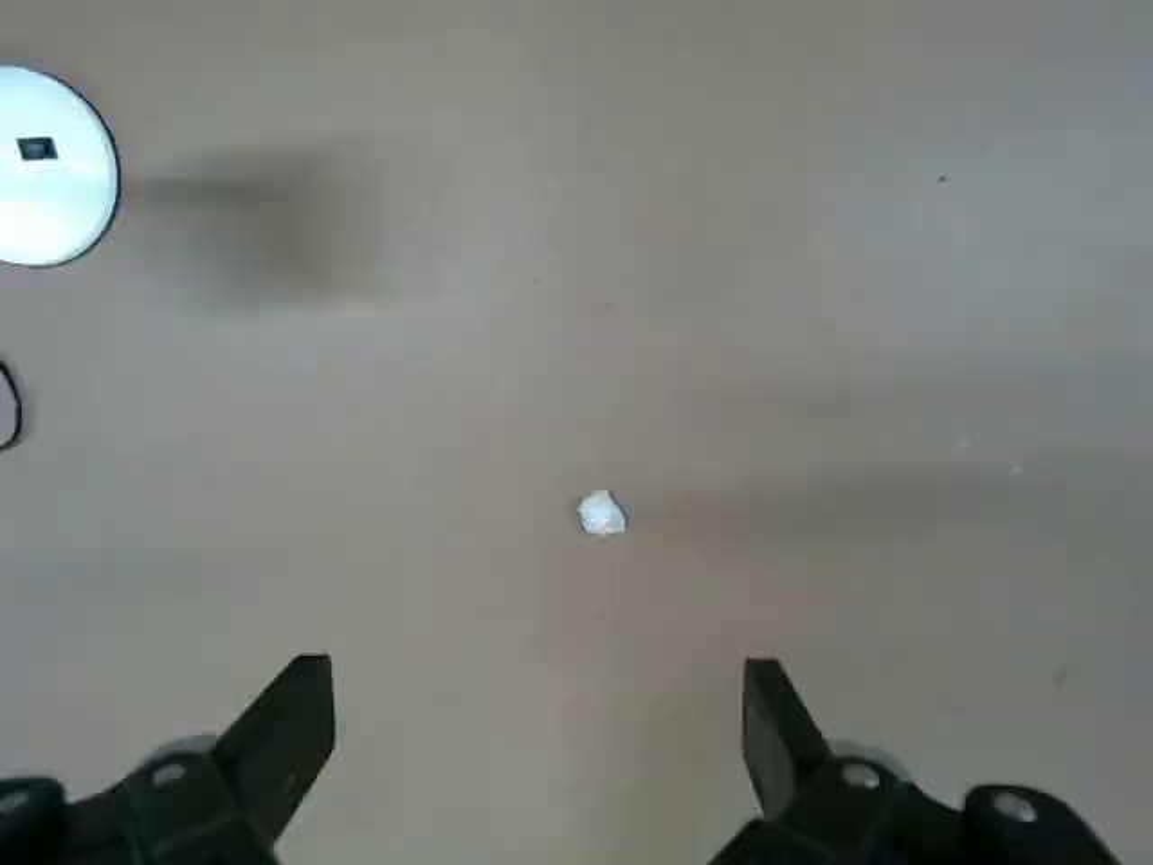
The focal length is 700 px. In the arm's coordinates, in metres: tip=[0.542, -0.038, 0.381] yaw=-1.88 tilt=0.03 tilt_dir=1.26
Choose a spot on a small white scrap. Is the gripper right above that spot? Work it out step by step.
Small white scrap: pixel (602, 518)
Spot straight below the gripper: (591, 445)
Error right in the image ≈ 0.008 m
Error up in the image ≈ -0.054 m
Image right, in the arm's axes = (cos(yaw), sin(yaw)) = (cos(-1.88), sin(-1.88)) = (-0.304, -0.953)
Image up, in the arm's axes = (-sin(yaw), cos(yaw)) = (0.953, -0.304)
Move = error right · image right + error up · image up = 0.008 · (-0.304, -0.953) + (-0.054) · (0.953, -0.304) = (-0.054, 0.009) m
Goal = tip + move = (0.542, -0.038) + (-0.054, 0.009) = (0.488, -0.029) m
Length of the move = √((-0.054)² + 0.009²) = 0.055 m
Lined up (within 0.02 m)? 0.055 ≥ 0.02, so no
